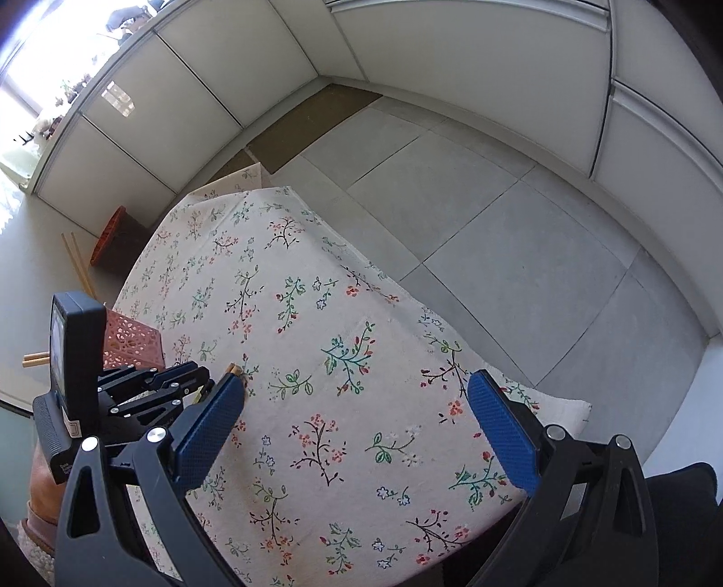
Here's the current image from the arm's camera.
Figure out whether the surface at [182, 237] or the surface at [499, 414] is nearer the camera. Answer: the surface at [499, 414]
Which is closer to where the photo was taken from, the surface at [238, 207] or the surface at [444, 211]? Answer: the surface at [238, 207]
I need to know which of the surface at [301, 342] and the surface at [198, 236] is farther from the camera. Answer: the surface at [198, 236]
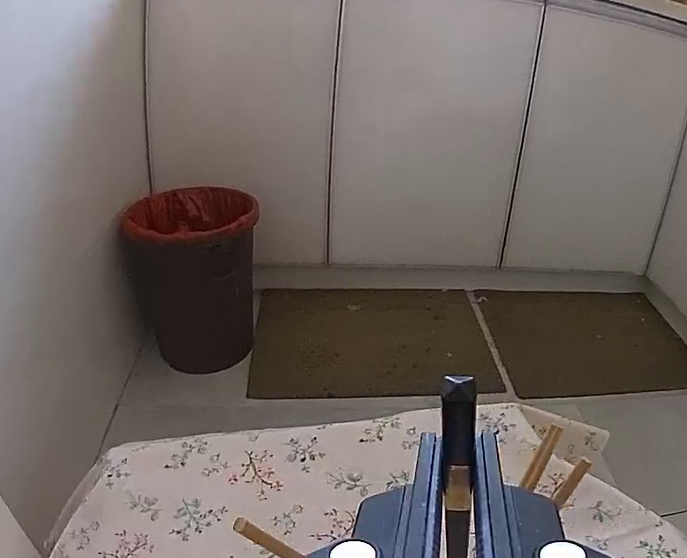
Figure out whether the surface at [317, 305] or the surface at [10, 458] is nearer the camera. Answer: the surface at [10, 458]
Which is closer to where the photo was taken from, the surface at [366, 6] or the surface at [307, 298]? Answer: the surface at [366, 6]
